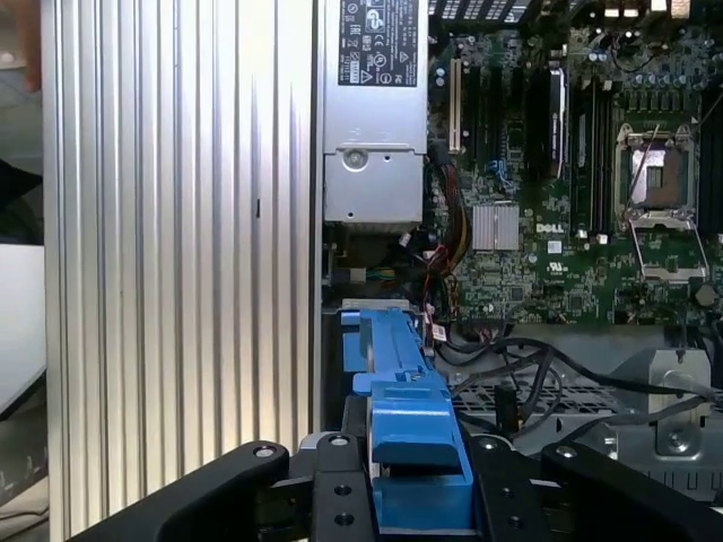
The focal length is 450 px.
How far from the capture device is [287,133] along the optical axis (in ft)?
1.543

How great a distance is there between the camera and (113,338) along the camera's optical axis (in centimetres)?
48.5

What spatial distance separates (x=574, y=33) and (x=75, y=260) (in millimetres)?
572

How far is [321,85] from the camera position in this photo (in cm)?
28.9

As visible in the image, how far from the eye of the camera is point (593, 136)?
43.1cm

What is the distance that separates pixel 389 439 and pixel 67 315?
514 mm

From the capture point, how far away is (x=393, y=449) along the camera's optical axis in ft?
0.328

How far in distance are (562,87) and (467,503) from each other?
0.367 metres

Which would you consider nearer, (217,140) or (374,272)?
(374,272)

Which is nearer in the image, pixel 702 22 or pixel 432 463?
pixel 432 463

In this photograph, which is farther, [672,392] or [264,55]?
[264,55]

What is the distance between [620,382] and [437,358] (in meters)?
0.162

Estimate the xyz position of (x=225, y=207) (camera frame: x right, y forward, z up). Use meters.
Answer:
(-0.144, 0.474, 0.074)

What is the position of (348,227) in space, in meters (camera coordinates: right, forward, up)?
(-0.009, 0.334, 0.037)

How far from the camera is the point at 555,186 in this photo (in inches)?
17.25

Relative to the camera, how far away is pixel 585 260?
44.0cm

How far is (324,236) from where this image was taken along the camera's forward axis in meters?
0.315
